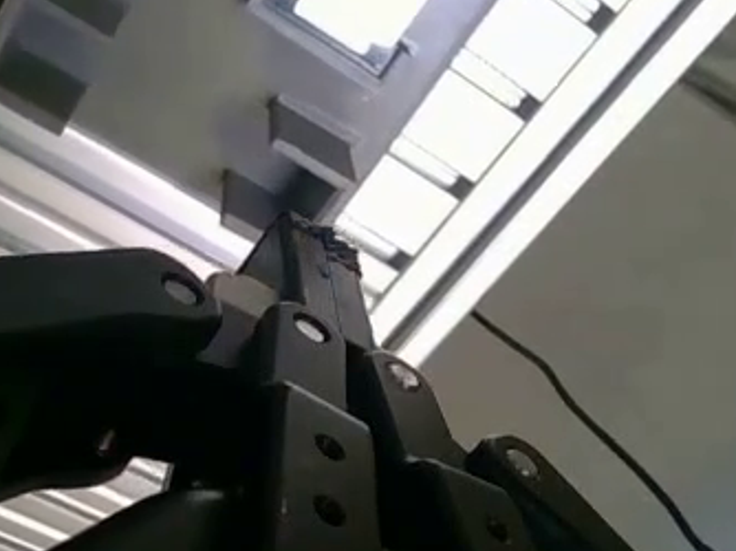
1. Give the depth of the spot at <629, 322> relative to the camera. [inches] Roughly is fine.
Approximately 55 inches.
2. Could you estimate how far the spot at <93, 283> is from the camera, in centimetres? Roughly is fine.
Approximately 10 centimetres.
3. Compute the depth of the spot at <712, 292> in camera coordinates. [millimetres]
Approximately 1385 millimetres.
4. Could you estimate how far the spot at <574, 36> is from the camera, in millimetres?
Approximately 327 millimetres.
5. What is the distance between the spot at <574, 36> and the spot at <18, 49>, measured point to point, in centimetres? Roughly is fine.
Approximately 20 centimetres.
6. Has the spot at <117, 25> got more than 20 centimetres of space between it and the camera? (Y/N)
Y.
